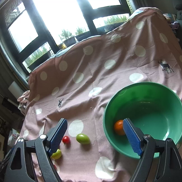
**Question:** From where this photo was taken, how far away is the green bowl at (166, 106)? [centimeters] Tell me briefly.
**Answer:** Seen from the camera, the green bowl at (166, 106) lies at a depth of 17.9 cm.

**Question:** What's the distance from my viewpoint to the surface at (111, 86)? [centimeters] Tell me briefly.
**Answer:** Measured from the camera, the surface at (111, 86) is 37.3 cm away.

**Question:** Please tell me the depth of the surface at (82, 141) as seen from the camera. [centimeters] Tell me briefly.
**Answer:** Looking through the camera, the surface at (82, 141) is about 22.3 cm away.

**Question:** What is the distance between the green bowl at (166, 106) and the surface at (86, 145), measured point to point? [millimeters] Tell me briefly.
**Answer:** Straight-line distance, the green bowl at (166, 106) to the surface at (86, 145): 274 mm.

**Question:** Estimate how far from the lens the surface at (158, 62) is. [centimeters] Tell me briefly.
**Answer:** Along the camera's viewing axis, the surface at (158, 62) is 34.0 cm out.

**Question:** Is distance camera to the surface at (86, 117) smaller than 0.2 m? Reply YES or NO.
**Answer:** NO

